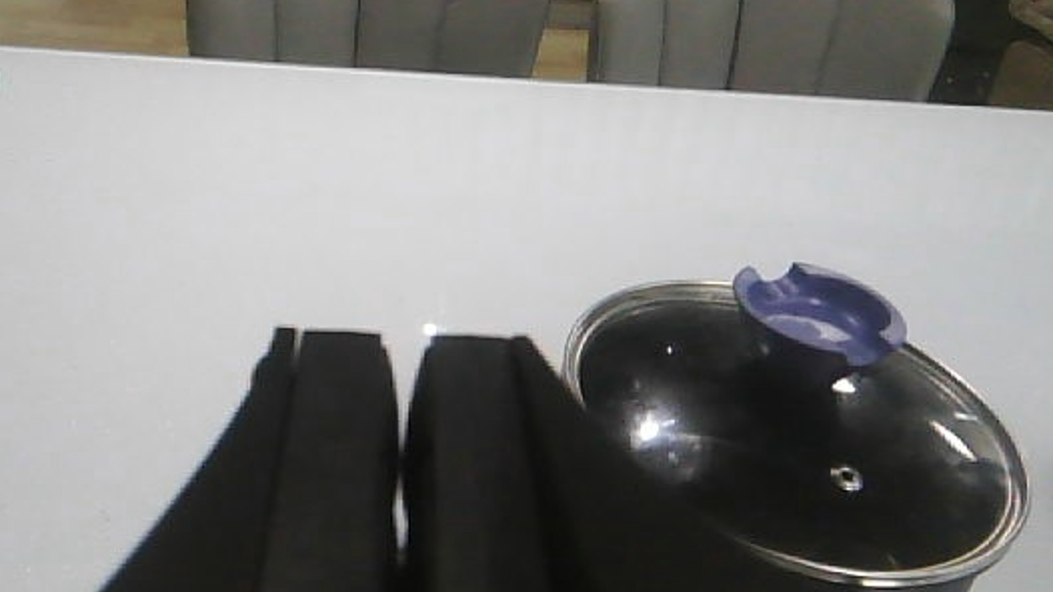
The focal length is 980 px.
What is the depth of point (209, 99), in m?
0.82
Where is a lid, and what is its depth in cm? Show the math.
Location: (875, 477)
Edge pixels: (640, 288), (994, 560)
Size in the image = sqrt((994 - 640)**2 + (560 - 288)**2) = 446 px
Real size ~ 17.3 cm
Distance from the camera = focal length * real size / size in the image = 980 * 17.3 / 446 = 38.0 cm
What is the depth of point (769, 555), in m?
0.32
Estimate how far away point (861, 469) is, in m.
0.35
